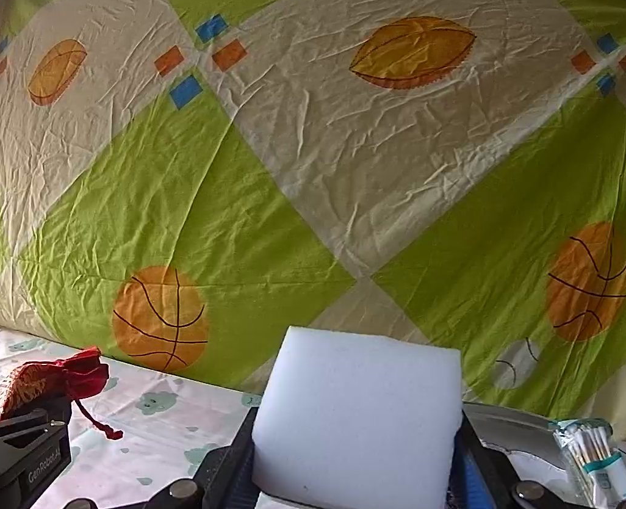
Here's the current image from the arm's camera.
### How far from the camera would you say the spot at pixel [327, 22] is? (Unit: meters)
0.418 m

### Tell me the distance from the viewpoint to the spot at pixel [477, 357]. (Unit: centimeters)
41.8 cm

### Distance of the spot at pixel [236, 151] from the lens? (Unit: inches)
16.9 in

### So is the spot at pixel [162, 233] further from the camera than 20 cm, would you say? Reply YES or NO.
YES

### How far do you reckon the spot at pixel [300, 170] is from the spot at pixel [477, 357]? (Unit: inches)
12.2 in

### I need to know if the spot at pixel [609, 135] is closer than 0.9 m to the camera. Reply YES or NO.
YES

